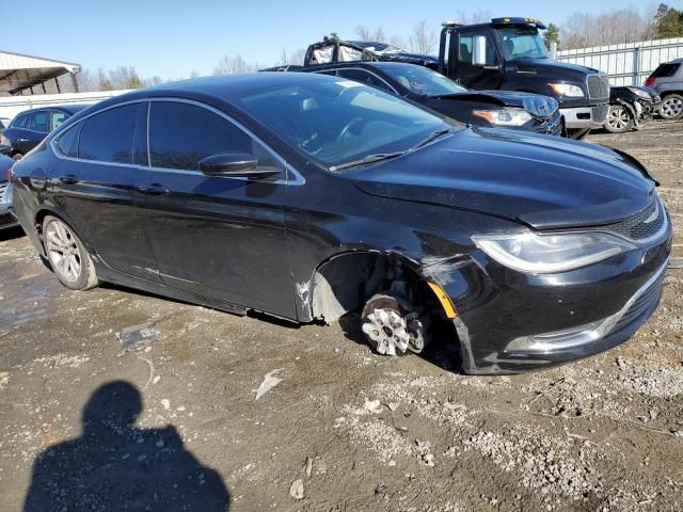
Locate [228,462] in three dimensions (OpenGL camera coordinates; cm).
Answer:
(-52, -95, -255)

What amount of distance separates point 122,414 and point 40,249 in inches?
109

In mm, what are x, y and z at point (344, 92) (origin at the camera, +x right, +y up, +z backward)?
(18, 1134, -3854)

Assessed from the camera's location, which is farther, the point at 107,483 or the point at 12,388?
the point at 12,388

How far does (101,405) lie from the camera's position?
3.14m

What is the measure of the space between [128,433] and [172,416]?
226mm

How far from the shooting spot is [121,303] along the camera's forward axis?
15.2 feet

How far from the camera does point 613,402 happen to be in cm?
263

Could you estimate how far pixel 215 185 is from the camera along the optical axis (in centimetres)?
332

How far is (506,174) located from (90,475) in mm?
2435

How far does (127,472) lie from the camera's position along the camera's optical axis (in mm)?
2574

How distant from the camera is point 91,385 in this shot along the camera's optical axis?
3.36m

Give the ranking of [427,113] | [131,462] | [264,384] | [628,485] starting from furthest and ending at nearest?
1. [427,113]
2. [264,384]
3. [131,462]
4. [628,485]

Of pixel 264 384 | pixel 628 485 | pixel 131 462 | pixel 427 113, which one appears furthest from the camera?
pixel 427 113

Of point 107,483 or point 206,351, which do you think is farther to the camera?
point 206,351

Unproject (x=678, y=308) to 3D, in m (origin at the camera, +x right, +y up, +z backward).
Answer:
(2.08, -0.33, -3.44)

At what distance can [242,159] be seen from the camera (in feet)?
9.82

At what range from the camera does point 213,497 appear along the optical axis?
2359 mm

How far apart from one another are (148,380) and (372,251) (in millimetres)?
1652

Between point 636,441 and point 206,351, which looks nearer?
point 636,441

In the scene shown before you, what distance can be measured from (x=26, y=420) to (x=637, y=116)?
42.0 feet

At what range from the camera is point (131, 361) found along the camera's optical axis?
3.62 meters

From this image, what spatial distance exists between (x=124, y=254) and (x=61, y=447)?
1667 millimetres
